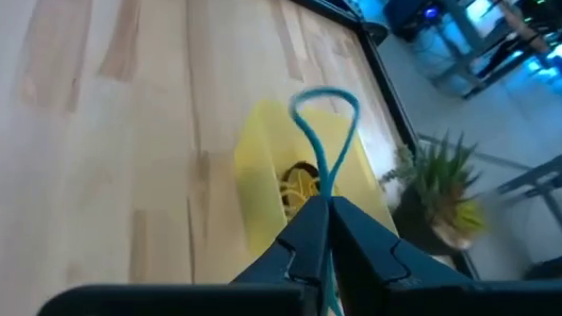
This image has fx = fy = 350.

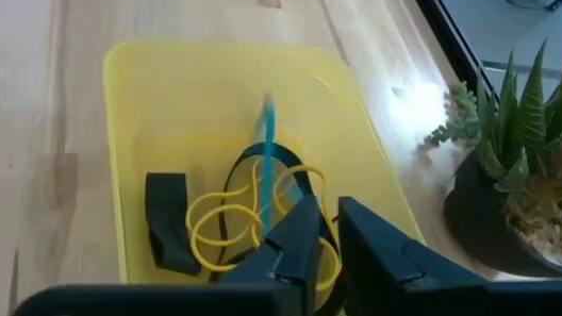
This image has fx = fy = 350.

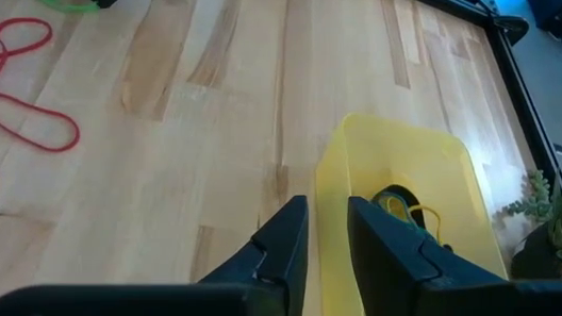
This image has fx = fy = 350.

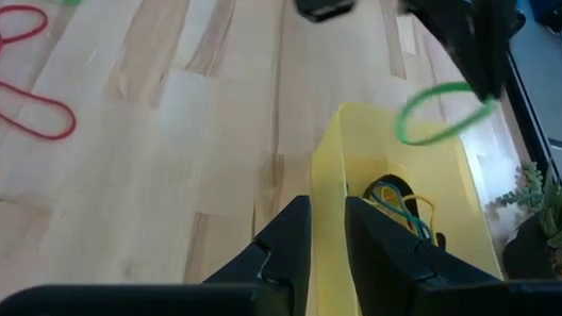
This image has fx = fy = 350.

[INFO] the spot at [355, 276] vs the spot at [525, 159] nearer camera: spot at [355, 276]
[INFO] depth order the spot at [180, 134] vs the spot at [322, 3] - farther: spot at [180, 134]
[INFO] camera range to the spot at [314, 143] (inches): 12.8
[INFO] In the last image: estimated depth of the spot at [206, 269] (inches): 9.6
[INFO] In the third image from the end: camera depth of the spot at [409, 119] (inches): 11.6
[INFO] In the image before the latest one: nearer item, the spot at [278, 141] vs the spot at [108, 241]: spot at [108, 241]
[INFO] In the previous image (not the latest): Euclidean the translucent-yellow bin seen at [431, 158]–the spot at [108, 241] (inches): 10.6
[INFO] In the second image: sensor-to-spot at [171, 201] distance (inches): 7.1
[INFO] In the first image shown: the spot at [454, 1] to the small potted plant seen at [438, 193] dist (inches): 135.8
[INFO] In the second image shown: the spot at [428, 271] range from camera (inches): 2.4
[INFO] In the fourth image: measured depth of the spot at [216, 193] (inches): 10.7
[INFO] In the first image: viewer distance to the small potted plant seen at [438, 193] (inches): 14.2
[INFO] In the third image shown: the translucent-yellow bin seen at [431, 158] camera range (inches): 12.3
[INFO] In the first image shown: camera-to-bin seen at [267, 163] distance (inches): 11.2
